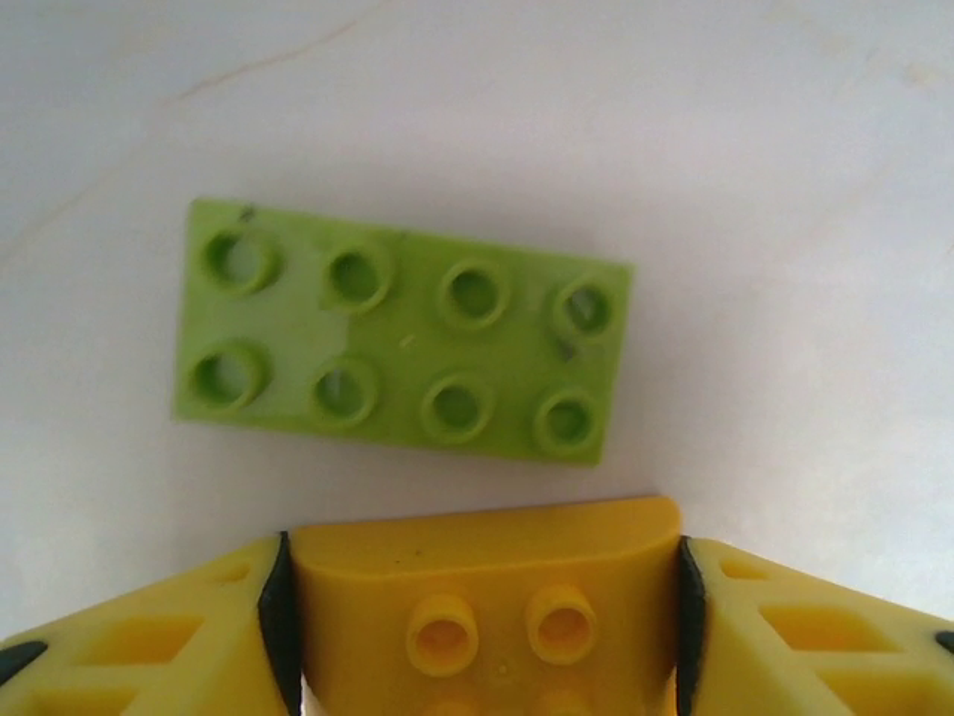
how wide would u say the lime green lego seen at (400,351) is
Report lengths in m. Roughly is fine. 0.03m
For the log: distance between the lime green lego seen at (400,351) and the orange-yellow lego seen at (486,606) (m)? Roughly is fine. 0.04m
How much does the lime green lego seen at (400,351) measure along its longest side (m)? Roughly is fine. 0.06m
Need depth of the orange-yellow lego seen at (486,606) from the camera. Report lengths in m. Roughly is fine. 0.08m
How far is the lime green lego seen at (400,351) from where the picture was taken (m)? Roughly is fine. 0.08m
